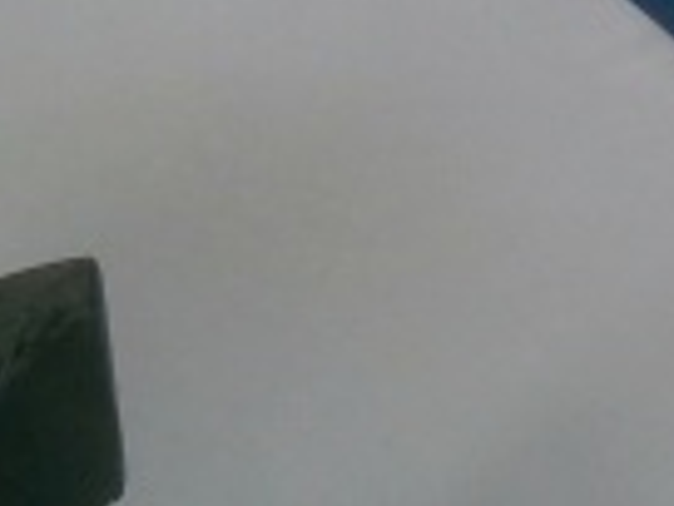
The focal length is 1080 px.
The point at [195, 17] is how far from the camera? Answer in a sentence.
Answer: Relative to the camera, the point at [195, 17] sits at a depth of 223 millimeters.
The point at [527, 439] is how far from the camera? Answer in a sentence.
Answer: Relative to the camera, the point at [527, 439] sits at a depth of 163 millimeters.
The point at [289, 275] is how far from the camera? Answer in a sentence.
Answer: Relative to the camera, the point at [289, 275] sits at a depth of 183 millimeters.
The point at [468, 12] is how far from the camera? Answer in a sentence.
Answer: Relative to the camera, the point at [468, 12] sits at a depth of 227 millimeters.
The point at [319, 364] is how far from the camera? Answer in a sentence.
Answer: Relative to the camera, the point at [319, 364] sits at a depth of 172 millimeters.
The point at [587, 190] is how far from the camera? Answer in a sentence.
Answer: Relative to the camera, the point at [587, 190] sits at a depth of 195 millimeters.
